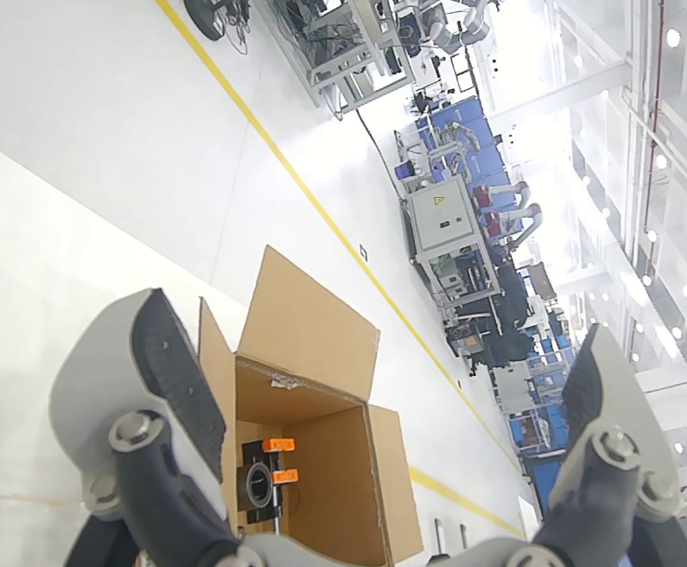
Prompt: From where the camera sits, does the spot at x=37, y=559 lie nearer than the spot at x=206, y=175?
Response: Yes

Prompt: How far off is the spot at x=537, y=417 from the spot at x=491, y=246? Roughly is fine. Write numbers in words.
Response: Three hundred thirty-three centimetres

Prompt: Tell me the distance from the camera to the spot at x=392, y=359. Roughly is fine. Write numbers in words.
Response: Three hundred twenty-three centimetres

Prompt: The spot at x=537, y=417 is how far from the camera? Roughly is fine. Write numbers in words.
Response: Six hundred forty-two centimetres

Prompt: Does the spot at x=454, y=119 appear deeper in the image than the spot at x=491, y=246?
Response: Yes

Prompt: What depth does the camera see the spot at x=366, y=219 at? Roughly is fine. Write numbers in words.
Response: Three hundred eighty-three centimetres

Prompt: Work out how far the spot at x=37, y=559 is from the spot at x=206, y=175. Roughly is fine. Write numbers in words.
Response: One hundred seventy centimetres

